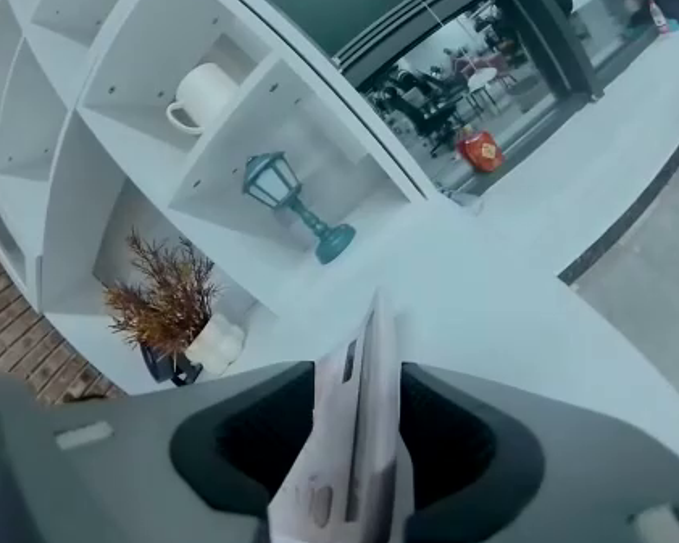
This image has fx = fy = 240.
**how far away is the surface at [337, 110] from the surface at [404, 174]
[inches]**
~4.3 in

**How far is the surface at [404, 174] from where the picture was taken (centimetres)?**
~27.1 cm

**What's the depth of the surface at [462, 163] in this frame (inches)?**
~37.7 in

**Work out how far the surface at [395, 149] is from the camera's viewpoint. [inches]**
~10.3 in

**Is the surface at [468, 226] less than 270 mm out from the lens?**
yep

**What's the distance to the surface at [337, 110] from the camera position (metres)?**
~0.239 m

